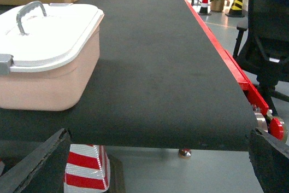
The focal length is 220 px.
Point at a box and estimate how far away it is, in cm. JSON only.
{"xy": [41, 86], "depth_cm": 41.6}
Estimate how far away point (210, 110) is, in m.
0.482
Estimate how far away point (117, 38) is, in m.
0.864
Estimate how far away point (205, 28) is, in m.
0.983
